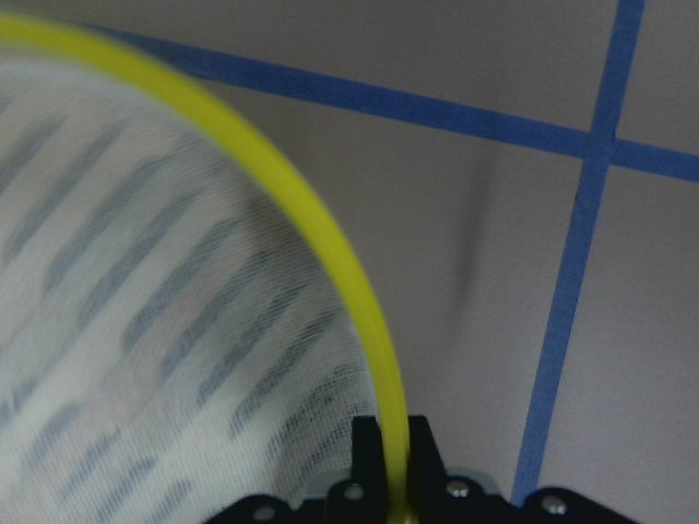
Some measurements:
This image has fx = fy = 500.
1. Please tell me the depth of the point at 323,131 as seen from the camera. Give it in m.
0.176
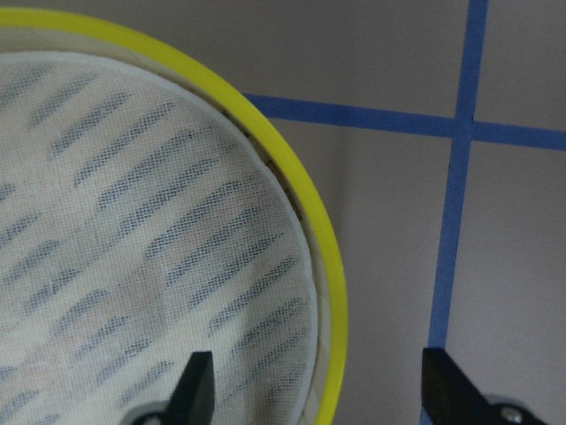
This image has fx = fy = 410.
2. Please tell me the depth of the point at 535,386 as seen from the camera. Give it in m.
0.221
